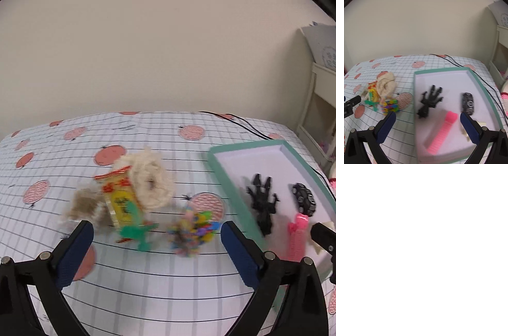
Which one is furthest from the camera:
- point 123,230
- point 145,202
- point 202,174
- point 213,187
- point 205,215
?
point 202,174

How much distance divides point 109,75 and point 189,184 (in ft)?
1.40

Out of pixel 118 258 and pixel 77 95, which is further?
pixel 77 95

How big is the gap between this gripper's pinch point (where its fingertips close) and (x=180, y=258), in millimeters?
83

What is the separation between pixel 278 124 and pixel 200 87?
300mm

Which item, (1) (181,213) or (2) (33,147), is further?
(2) (33,147)

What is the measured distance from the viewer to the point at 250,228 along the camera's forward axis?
180mm

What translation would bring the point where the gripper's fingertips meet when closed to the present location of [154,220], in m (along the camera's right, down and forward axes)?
(-0.009, 0.029, 0.081)

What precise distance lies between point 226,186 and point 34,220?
332mm

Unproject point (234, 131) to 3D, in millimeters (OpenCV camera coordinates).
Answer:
(174, -97, 385)

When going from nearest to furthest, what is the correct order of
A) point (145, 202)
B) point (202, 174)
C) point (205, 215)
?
1. point (205, 215)
2. point (145, 202)
3. point (202, 174)

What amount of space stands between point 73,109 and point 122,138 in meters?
0.32

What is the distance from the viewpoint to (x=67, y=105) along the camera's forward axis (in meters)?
0.48

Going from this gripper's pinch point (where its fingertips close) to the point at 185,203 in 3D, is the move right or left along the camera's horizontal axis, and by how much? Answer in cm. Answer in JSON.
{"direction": "right", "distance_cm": 3.6}

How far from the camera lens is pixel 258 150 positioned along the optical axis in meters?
0.31

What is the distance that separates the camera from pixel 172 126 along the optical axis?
0.40 m

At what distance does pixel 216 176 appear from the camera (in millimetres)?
263

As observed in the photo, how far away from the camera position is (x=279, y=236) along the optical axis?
176 millimetres

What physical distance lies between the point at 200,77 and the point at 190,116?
0.14 m

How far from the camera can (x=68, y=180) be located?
261mm

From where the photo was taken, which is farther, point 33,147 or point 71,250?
point 33,147

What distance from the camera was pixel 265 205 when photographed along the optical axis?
189mm

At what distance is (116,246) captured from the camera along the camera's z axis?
0.582 feet

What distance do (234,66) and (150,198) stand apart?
463 millimetres

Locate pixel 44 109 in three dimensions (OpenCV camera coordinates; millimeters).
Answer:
(-512, -256, 484)

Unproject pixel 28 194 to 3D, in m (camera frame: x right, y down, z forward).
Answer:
(-0.288, 0.051, 0.231)

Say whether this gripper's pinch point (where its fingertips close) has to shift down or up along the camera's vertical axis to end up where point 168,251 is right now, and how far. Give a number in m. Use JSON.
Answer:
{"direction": "down", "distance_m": 0.060}
